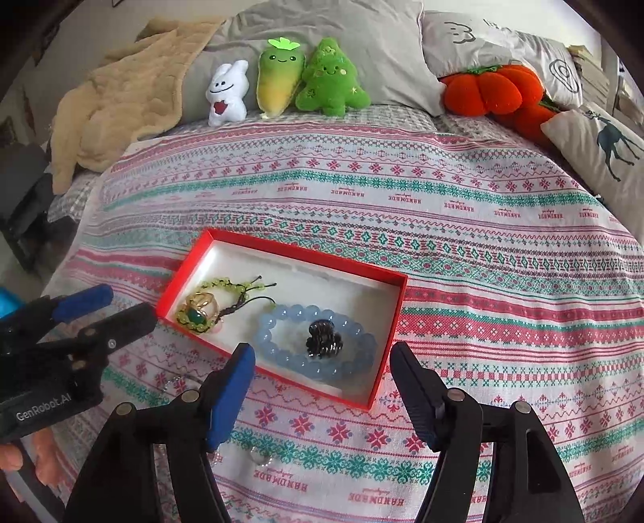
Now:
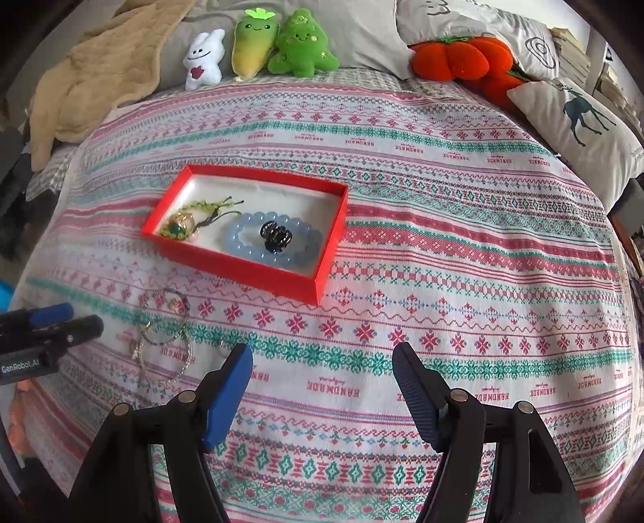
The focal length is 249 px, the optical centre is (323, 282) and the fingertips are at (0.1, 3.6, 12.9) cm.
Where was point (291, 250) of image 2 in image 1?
[339, 359]
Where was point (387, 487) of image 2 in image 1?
out of view
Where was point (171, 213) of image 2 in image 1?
[190, 290]
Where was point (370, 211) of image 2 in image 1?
[424, 293]
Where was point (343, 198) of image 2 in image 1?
[401, 291]
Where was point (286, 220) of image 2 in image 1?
[330, 317]
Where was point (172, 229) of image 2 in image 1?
[190, 315]
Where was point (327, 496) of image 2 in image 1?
out of view
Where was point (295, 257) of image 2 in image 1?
[343, 368]
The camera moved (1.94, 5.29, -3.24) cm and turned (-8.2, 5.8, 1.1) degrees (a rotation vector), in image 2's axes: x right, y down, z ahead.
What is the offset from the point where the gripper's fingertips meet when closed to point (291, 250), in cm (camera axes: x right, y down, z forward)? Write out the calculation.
Match in image 1: (339, 359)
Lens distortion: small
Corrected for the turn = (339, 359) rotated by (8.2, -5.8, -1.1) degrees = (315, 321)
Disparity in y = 321 - 250 = 71 px
Pixels from centre = 321 - 282 = 39 px
Depth = (focal length · move down - pixels from centre · move ahead) / disparity = (249 · 5.29 - 39 · (-3.24)) / 71 = (1317.21 - (-126.36)) / 71 = 1443.57 / 71 = 20.3 cm
Right of the camera = (x - centre x) · depth / focal length = (291 - 323) · 20.3 / 249 = -2.6 cm
Down from the camera = (y - centre y) · depth / focal length = (250 - 282) · 20.3 / 249 = -2.6 cm
Offset = (right, down, depth) - fingertips = (-2.6, -2.6, 20.3) - (0.1, 3.6, 12.9) = (-2.7, -6.2, 7.4) cm
Between the fingers? no
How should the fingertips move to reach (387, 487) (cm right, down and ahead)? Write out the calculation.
Match in image 1: out of view, so can't triangulate
Depth ≈ 14.0 cm
Right of the camera ≈ 5.1 cm
Down from the camera ≈ 16.0 cm
Offset = (right, down, depth) - fingertips = (5.1, 16.0, 14.0) - (0.1, 3.6, 12.9) = (5.0, 12.4, 1.1) cm
Between the fingers? no
